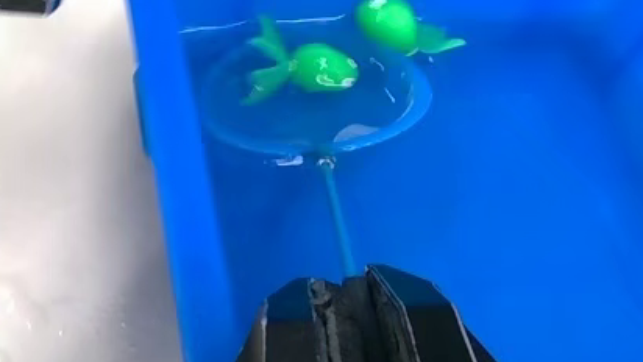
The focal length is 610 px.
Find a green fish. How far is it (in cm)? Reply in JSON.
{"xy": [305, 67], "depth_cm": 20.5}
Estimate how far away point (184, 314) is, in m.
0.107
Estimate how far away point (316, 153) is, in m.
0.200
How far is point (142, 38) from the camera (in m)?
0.143
